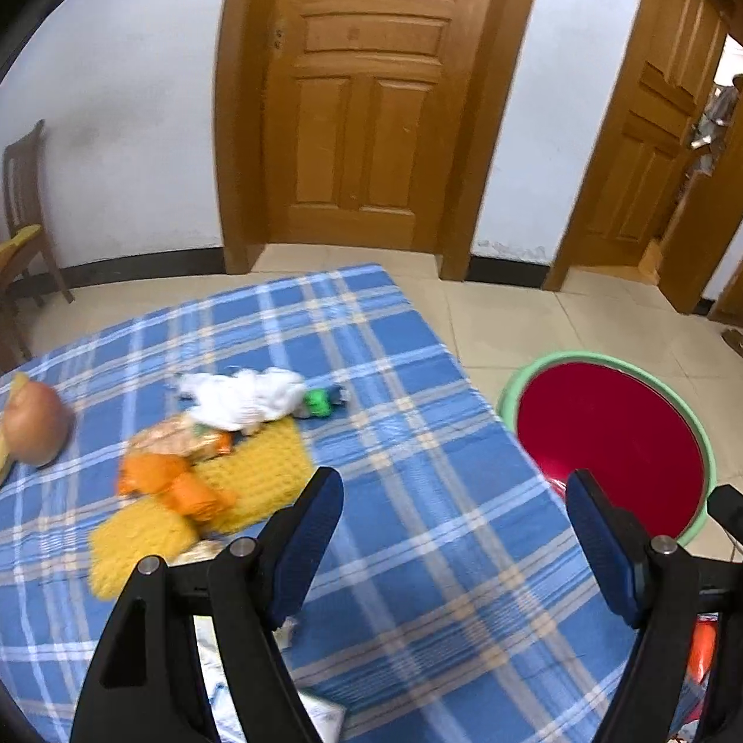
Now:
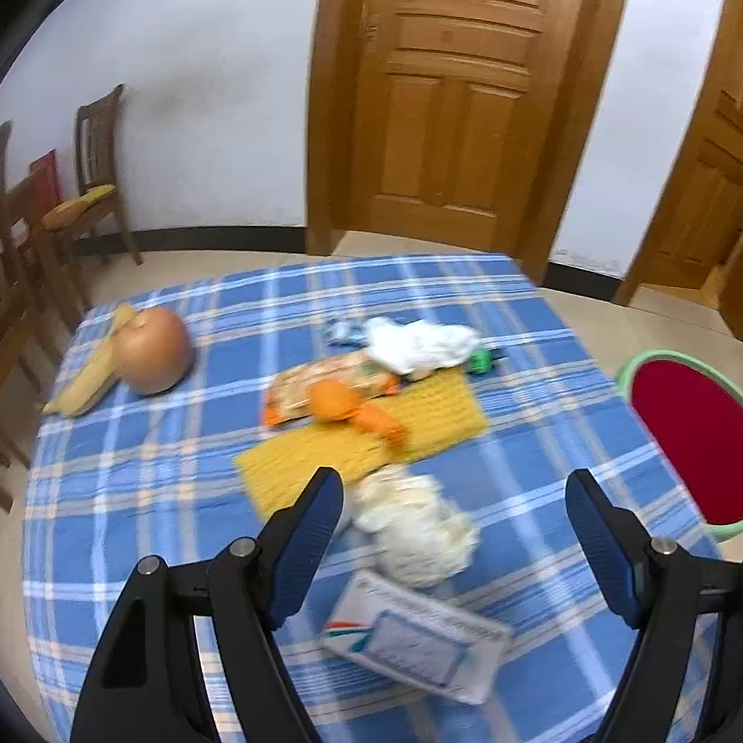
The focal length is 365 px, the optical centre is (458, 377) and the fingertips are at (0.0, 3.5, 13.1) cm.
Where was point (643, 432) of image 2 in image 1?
[528, 462]
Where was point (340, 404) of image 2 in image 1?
[154, 480]
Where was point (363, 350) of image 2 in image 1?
[192, 411]
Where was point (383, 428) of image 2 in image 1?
[189, 504]
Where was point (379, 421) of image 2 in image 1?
[188, 496]
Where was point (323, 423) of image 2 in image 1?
[153, 495]
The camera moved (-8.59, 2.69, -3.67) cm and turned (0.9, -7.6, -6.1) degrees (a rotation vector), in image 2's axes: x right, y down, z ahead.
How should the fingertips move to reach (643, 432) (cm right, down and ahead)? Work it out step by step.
Same point in image 1: (528, 462)
Lens distortion: too large to triangulate
Depth ≈ 29.1 cm
Right of the camera ≈ 16.4 cm
Down from the camera ≈ 4.9 cm
Offset = (right, down, depth) - fingertips = (16.4, 4.9, 29.1) - (0.0, 3.5, 13.1) = (16.4, 1.4, 16.0) cm
If I closed now, would that point be between the fingertips? no
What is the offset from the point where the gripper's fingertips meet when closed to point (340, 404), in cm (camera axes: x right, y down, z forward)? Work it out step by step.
Same point in image 1: (154, 480)
Lens distortion: too large to triangulate
Depth ≈ 19.8 cm
Right of the camera ≈ -6.6 cm
Down from the camera ≈ 1.5 cm
Offset = (right, down, depth) - fingertips = (-6.6, 1.5, 19.8) - (0.0, 3.5, 13.1) = (-6.6, -2.0, 6.7) cm
If I closed now, would that point be between the fingertips? no
